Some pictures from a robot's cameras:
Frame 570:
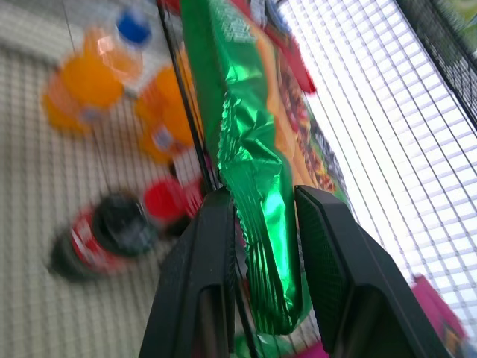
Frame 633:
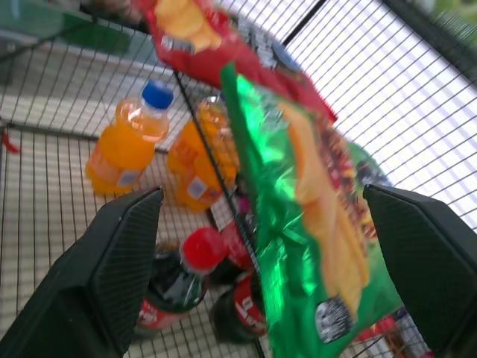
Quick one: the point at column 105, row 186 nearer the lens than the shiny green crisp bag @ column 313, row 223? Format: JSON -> {"result": false}
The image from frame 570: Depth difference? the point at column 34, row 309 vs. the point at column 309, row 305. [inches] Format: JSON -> {"result_in": 6.1}
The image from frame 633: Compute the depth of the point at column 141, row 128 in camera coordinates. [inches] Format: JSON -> {"result_in": 12.0}
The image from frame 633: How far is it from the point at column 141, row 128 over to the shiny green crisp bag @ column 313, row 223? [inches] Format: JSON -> {"result_in": 9.0}
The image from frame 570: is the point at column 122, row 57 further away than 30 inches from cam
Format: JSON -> {"result": false}
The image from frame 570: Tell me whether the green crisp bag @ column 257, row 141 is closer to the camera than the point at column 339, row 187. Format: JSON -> {"result": true}
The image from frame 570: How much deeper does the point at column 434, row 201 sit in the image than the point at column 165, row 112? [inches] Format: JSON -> {"result_in": 7.6}
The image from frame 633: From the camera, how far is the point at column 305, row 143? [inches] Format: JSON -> {"result_in": 6.2}
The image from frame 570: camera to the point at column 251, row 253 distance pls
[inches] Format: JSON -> {"result_in": 3.5}
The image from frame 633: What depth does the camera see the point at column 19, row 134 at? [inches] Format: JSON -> {"result_in": 14.0}
